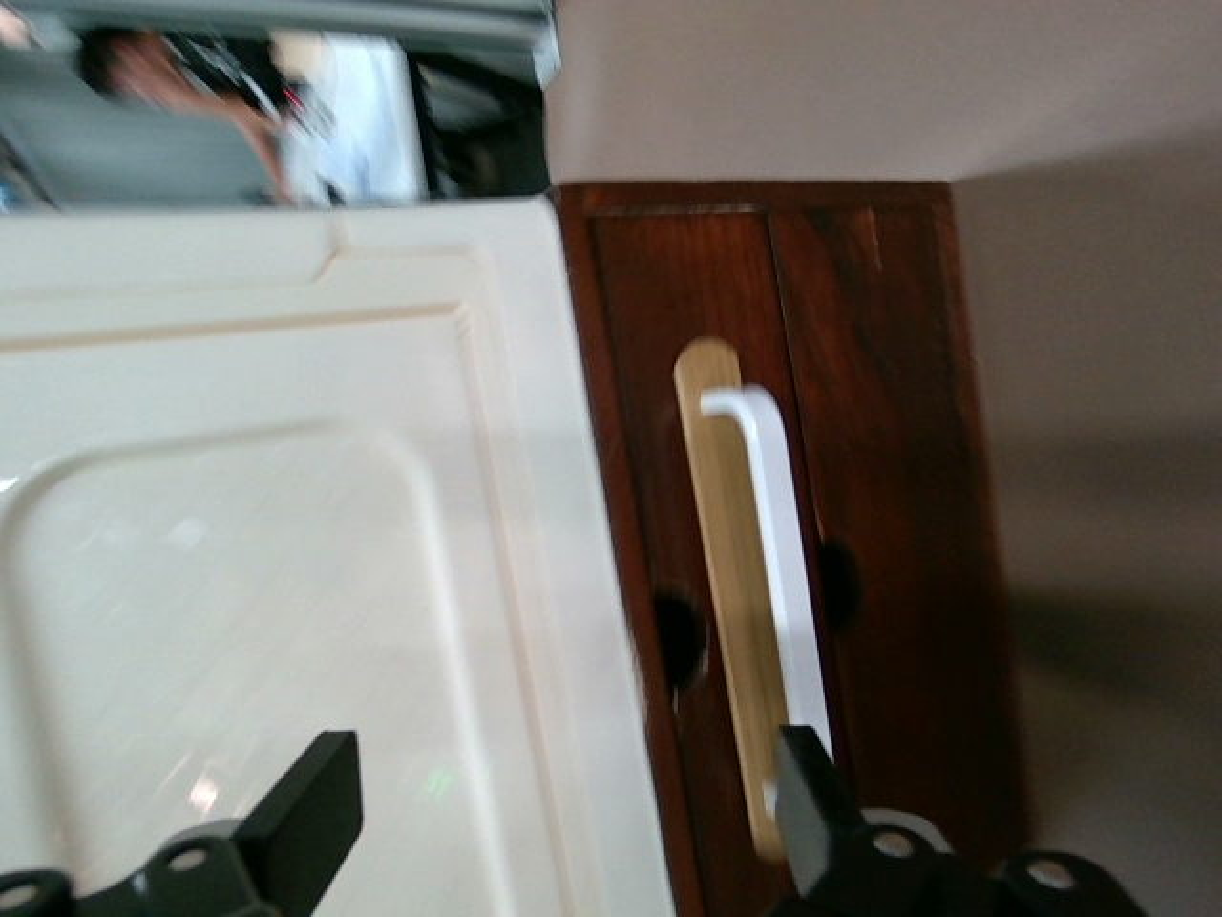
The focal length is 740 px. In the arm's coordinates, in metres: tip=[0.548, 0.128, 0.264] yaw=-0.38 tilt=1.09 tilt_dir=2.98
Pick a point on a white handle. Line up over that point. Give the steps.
White handle: at (783, 554)
Going straight down, the gripper lands at: (1179, 486)
Error right in the picture ≈ -0.049 m
Error up in the picture ≈ -0.012 m
Picture right, in the arm's axes = (cos(yaw), sin(yaw)) = (cos(-0.38), sin(-0.38)) = (0.929, -0.371)
Picture up, in the arm's axes = (-sin(yaw), cos(yaw)) = (0.371, 0.929)
Move = error right · picture right + error up · picture up = -0.049 · (0.929, -0.371) + (-0.012) · (0.371, 0.929) = (-0.050, 0.007) m
New position = tip + move = (0.548, 0.128) + (-0.050, 0.007) = (0.498, 0.135) m
Length of the move = √((-0.050)² + 0.007²) = 0.050 m
Lined up already (within 0.02 m)? 0.050 ≥ 0.02, so no
